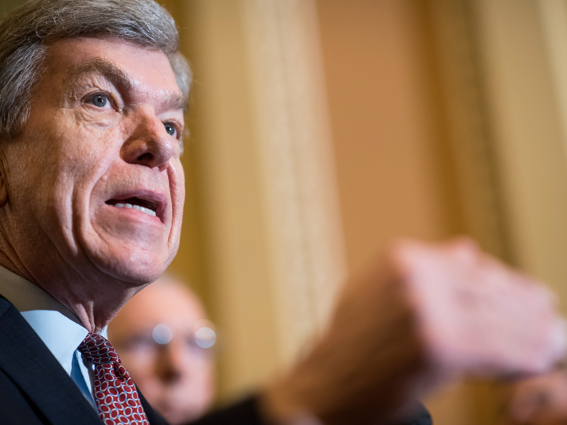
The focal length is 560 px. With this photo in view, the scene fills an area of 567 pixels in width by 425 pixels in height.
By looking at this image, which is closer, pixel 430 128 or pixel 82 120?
pixel 82 120

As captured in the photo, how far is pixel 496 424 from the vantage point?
10.8 feet

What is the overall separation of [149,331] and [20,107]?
159cm

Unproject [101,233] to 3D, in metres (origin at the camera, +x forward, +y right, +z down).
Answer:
(1.11, -0.36, 0.04)

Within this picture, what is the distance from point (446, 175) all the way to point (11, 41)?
3.17 m

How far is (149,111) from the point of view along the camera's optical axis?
1260 mm

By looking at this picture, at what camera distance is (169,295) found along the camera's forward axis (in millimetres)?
2767

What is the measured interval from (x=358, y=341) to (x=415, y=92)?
352cm

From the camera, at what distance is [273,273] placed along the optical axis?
12.8ft

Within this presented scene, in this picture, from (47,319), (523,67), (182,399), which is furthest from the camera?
(523,67)

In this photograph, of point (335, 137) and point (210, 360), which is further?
point (335, 137)

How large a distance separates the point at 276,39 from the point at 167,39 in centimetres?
295

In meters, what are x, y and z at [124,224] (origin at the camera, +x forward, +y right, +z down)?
(1.12, -0.32, 0.02)

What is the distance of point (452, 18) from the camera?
3.89 meters

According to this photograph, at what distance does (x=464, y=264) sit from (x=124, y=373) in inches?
32.2

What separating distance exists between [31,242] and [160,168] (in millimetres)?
307

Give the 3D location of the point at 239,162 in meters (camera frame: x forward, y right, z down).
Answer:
(4.02, -0.32, -0.36)

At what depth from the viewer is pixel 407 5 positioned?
162 inches

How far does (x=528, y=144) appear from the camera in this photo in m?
3.51

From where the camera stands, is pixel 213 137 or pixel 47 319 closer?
pixel 47 319

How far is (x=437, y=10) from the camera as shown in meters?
3.96

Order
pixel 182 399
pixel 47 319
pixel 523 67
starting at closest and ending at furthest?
pixel 47 319, pixel 182 399, pixel 523 67

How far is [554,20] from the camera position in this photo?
11.6 ft
